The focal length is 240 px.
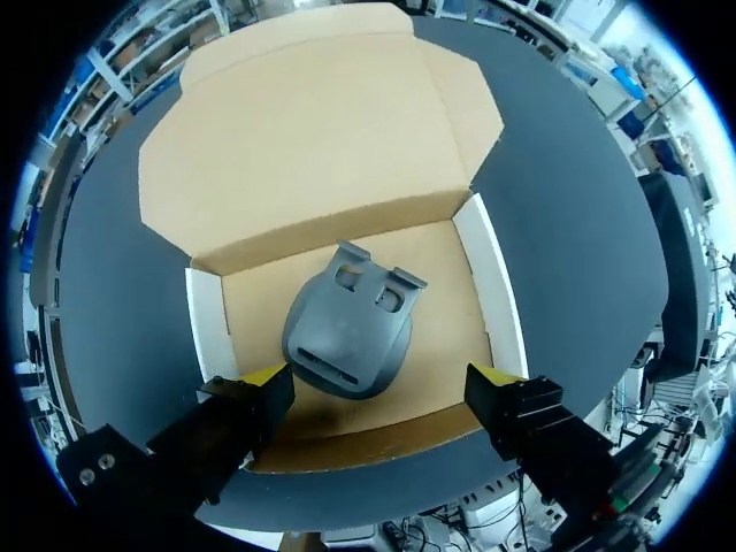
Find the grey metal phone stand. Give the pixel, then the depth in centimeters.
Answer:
[347,329], 14.8 centimeters

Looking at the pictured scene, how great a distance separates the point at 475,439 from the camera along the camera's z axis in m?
0.16

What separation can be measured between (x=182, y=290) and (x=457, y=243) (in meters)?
0.24

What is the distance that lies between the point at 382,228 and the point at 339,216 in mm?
37

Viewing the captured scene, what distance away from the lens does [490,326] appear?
6.42 inches

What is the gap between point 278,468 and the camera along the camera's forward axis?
113 mm

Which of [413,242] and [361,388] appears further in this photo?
[413,242]

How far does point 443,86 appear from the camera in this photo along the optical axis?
12.4 centimetres

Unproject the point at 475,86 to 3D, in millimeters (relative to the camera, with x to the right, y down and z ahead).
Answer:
(71, -147, 124)

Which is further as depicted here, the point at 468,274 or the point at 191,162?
the point at 468,274

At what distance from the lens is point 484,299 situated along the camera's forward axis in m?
0.17

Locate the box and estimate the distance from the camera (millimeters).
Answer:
(208, 328), 133 millimeters

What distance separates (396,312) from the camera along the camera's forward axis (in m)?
0.15

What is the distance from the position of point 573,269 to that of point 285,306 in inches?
10.35

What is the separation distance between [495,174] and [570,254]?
0.366ft

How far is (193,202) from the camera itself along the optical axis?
0.389 feet

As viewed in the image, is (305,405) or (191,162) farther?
(305,405)

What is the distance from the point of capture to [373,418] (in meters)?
0.16

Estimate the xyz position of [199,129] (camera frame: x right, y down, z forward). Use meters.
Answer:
(-0.124, -0.107, 0.106)
